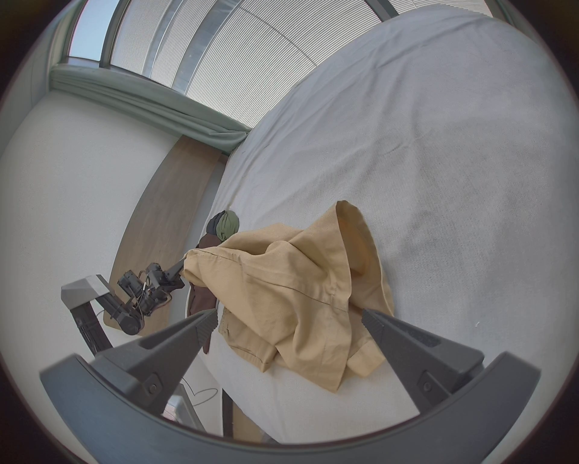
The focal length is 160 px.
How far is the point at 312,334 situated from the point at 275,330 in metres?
0.053

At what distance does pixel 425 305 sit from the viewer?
10.3cm

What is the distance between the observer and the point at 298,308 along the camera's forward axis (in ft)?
0.428

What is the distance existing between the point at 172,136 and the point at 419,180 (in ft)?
5.406

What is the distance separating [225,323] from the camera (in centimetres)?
33.3

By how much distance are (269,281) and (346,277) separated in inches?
2.80

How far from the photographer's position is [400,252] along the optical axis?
13.8 centimetres

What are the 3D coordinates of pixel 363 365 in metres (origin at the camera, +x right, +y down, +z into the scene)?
(0.066, 0.118, 0.104)

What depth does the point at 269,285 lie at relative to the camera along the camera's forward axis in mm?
147

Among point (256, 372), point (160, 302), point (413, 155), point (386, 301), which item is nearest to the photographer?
point (386, 301)

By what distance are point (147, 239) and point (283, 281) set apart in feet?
3.425

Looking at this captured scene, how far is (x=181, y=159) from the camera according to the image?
1.006 meters

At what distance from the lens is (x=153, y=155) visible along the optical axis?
35.21 inches

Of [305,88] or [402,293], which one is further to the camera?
[305,88]

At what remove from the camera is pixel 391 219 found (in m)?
0.154

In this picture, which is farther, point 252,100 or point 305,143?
point 252,100

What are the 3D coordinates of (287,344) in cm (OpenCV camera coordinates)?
(-0.2, 12.6, 15.3)

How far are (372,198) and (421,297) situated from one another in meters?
0.126

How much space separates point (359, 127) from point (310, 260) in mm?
252

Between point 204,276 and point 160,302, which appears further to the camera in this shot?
point 160,302

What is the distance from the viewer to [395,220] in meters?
0.151

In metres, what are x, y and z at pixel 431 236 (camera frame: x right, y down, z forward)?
(0.136, 0.004, 0.117)

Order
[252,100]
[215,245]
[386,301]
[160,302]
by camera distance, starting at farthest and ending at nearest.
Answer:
[252,100] > [215,245] > [160,302] > [386,301]
